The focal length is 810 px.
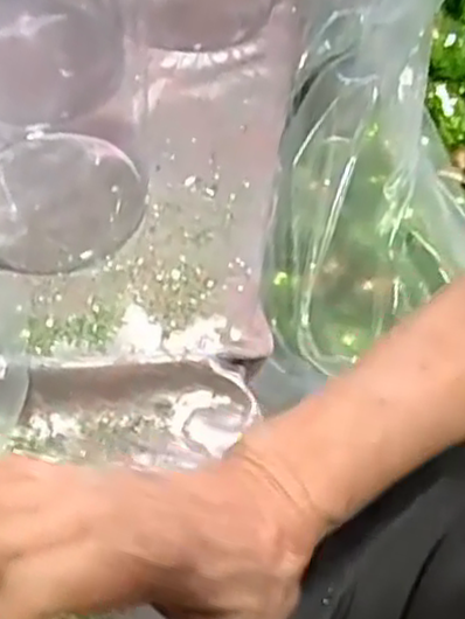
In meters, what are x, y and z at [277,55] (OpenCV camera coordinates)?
(0.034, -0.200, 0.635)

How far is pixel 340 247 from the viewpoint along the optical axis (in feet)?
2.292

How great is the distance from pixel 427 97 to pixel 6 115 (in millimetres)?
402

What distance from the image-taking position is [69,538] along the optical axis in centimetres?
24.8

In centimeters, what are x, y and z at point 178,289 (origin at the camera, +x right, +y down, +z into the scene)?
(-3.5, -1.3, 51.6)

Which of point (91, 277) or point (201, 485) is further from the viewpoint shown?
point (91, 277)

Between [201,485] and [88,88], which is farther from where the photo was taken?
[88,88]

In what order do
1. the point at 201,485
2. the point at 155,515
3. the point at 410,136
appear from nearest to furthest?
the point at 155,515, the point at 201,485, the point at 410,136

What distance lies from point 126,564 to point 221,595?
3.3 cm

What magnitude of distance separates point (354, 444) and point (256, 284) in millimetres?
217

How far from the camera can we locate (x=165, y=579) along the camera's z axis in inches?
9.83

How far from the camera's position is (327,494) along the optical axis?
0.305 metres

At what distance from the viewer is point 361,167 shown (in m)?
0.768

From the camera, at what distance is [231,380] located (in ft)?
1.560

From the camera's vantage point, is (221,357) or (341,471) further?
(221,357)

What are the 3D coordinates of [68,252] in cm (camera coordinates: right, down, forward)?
(-10.9, -3.8, 52.7)

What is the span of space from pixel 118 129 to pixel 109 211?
0.072m

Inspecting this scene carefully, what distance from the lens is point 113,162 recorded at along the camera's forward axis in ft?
1.865

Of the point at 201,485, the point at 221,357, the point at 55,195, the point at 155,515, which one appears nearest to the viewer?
the point at 155,515

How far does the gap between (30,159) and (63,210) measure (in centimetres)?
5.5

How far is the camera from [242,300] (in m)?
0.512

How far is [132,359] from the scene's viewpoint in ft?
1.518

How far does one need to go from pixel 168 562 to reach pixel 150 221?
324 millimetres
